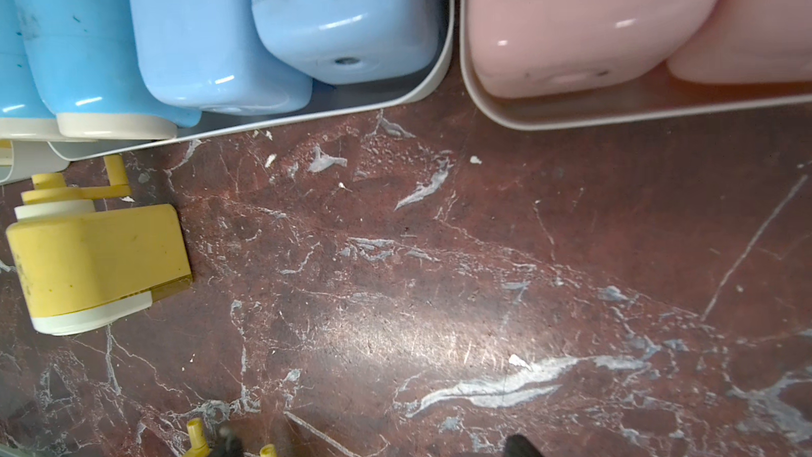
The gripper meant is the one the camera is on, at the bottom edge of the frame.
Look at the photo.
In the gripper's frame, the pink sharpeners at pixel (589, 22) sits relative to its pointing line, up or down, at 3.8 inches up.
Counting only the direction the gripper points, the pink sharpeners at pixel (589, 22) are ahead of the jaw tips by 1.2 inches.
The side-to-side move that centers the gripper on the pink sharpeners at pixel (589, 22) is 1.9 inches to the right.
